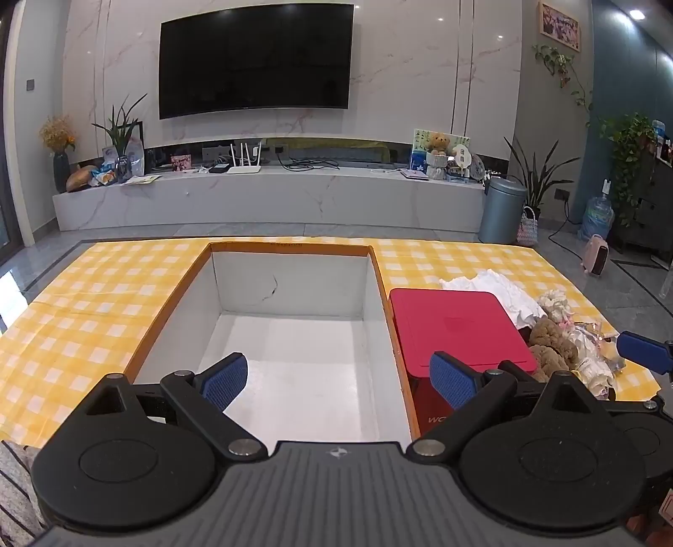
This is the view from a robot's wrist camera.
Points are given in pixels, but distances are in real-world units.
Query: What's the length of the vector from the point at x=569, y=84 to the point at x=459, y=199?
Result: My estimate is 148 cm.
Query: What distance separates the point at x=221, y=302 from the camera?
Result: It's about 44 cm away.
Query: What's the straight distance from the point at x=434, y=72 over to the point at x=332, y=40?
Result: I'd say 68 cm.
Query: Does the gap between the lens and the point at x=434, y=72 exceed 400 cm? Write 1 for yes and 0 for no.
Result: 0
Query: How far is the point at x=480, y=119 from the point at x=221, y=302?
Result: I get 209 cm.
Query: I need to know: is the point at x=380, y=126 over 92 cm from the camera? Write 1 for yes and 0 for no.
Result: 1
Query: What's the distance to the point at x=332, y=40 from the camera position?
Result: I'd estimate 141 cm.
